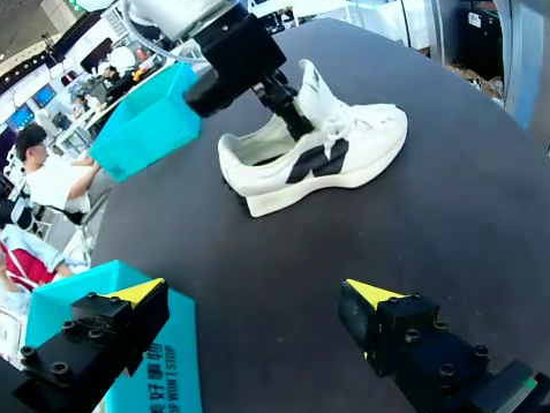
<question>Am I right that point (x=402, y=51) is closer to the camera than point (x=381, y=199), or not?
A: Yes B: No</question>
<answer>B</answer>
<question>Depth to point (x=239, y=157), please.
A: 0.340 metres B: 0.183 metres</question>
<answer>A</answer>
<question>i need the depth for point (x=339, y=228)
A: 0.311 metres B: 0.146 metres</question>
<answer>A</answer>
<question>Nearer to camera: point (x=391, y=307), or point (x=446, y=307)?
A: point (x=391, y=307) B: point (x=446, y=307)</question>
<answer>A</answer>
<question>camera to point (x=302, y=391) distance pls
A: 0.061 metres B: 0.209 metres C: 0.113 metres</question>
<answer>B</answer>
